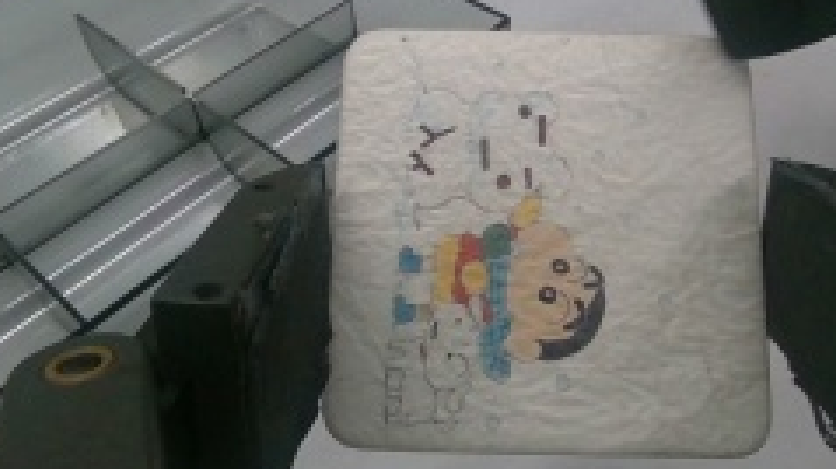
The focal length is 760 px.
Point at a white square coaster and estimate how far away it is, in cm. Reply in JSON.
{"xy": [547, 285], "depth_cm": 9.0}
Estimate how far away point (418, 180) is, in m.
0.093
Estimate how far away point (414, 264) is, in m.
0.091
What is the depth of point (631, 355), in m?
0.088
